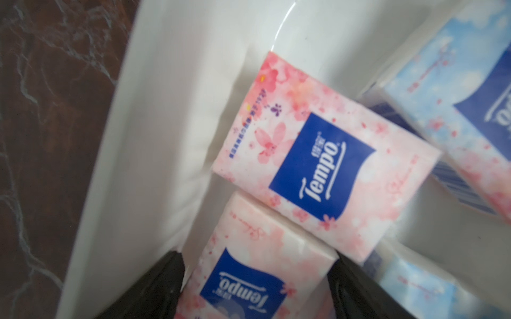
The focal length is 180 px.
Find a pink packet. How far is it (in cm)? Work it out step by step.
Position in the image: (311, 152)
Edges: (241, 106), (401, 209)
Apparent size = sqrt((401 - 241)**2 + (209 - 106)**2) = 190 px
Physical size ~ 7.2 cm
Depth = focal length * physical size / apparent size = 180 * 7.2 / 190 = 6.8 cm
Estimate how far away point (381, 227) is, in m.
0.07
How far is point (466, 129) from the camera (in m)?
0.06
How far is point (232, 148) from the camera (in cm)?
7.5
